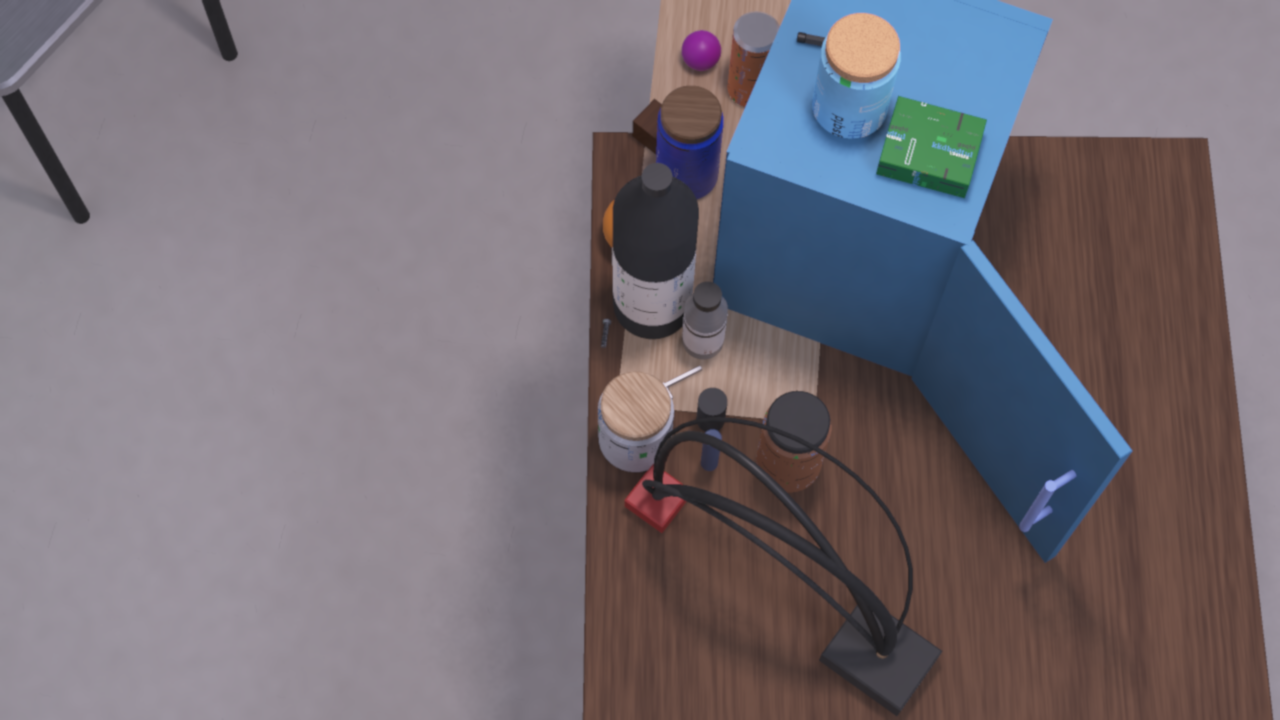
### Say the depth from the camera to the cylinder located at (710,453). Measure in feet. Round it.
7ft

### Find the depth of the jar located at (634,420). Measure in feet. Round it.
7ft

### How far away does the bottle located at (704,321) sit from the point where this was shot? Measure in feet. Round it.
7ft

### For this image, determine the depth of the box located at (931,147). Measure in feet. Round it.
6ft

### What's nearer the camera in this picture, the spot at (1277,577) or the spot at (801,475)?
the spot at (801,475)

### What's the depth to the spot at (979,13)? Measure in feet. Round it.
6ft

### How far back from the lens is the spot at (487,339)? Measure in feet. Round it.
11ft

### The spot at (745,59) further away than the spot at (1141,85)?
no

